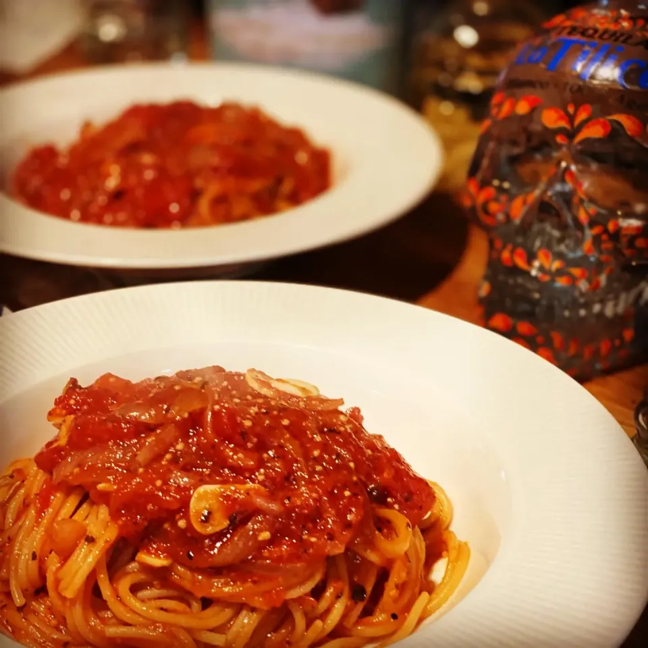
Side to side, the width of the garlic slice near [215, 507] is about 1.3 centimetres.
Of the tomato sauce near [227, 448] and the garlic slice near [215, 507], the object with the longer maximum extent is the tomato sauce.
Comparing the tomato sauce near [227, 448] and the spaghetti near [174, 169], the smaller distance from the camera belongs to the tomato sauce.
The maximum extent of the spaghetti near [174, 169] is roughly 15.1 centimetres.
